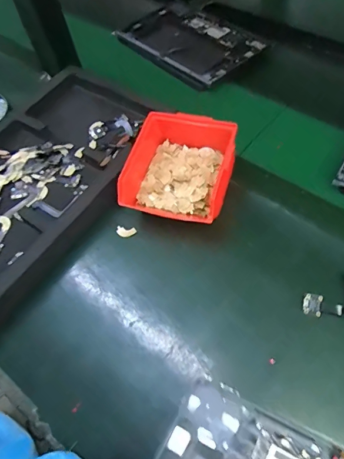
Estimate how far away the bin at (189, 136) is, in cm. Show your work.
Endpoints: (128, 154), (231, 177)
Real size ≈ 13.9 cm
Apparent size = √((231 − 128)² + (177 − 154)²) = 106 px
Focal length ≈ 370 px
Depth = focal length × real size ÷ apparent size = 370 × 13.9 ÷ 106 = 48.5 cm
